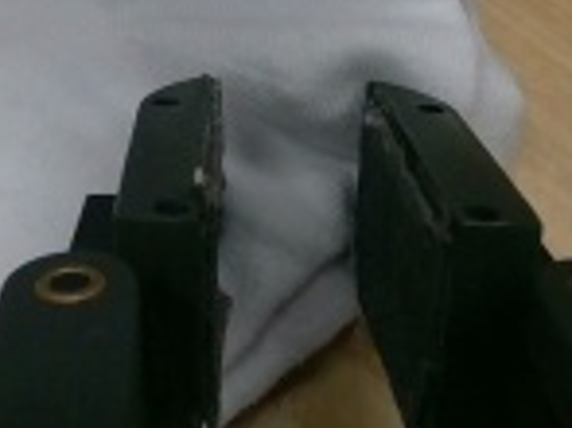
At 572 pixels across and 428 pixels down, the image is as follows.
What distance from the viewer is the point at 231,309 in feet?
0.303

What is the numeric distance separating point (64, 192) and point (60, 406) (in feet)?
0.158

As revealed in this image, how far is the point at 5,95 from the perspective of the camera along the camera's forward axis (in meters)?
0.103

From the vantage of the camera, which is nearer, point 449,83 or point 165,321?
point 165,321

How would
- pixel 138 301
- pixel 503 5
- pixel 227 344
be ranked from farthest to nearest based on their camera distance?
pixel 503 5 → pixel 227 344 → pixel 138 301

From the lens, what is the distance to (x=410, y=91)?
3.64 inches

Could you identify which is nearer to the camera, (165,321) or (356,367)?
(165,321)

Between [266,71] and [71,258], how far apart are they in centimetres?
4.1

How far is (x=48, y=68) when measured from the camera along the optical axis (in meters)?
0.105

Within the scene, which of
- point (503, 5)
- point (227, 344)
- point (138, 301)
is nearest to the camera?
point (138, 301)

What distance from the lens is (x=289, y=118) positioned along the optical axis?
101 mm

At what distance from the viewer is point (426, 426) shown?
7.7 centimetres

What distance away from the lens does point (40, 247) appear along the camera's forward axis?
0.097 m

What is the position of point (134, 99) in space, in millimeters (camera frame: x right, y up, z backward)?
(-19, 14, -103)

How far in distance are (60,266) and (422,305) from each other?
0.101 ft

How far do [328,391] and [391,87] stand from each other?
37 mm

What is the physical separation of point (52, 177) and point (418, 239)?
4.7 centimetres

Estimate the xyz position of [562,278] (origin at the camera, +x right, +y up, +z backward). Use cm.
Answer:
(2.2, -0.5, -7.1)

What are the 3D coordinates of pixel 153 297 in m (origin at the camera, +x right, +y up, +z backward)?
(-0.011, -0.007, -0.072)

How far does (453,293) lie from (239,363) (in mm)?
34

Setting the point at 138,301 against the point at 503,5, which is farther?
the point at 503,5

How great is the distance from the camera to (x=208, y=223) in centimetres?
7.4

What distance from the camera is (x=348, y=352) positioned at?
0.097m
